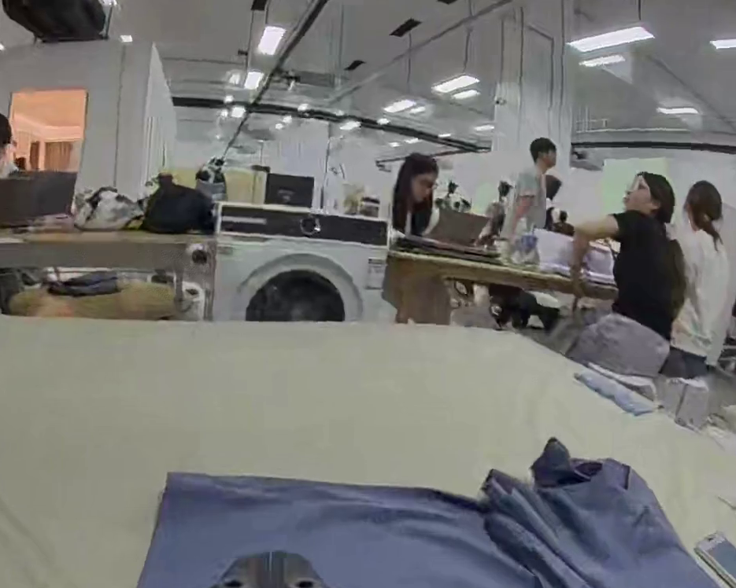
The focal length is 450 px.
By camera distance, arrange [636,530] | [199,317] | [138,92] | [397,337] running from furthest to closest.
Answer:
[138,92], [199,317], [397,337], [636,530]

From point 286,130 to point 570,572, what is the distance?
8.58 m

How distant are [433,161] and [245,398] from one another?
1962 mm

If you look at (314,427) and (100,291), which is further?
(100,291)

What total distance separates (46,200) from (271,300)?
0.93 meters

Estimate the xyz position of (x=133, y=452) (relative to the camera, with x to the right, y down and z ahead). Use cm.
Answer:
(-25.3, 17.2, 42.1)

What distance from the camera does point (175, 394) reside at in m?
0.59

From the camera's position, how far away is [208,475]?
0.42 metres

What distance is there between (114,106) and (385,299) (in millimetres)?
5447

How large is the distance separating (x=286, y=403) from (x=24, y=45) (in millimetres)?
6734

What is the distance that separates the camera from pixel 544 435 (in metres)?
0.67

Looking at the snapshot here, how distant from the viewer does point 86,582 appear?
234mm

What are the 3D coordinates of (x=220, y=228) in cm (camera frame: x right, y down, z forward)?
(-45.1, -21.4, 134.5)

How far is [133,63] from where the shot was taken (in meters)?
5.06

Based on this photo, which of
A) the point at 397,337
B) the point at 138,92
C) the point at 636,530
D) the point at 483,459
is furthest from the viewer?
the point at 138,92

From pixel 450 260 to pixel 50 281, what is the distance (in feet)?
5.65

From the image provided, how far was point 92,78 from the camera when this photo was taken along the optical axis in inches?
190.45

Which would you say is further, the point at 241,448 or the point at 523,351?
the point at 523,351

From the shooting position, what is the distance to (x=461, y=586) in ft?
1.06

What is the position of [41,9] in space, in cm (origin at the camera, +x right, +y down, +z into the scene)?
(-343.2, -352.3, 358.9)

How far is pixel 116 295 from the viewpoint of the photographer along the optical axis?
1678 mm

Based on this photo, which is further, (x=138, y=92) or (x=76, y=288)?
(x=138, y=92)

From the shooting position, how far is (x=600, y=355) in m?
1.66
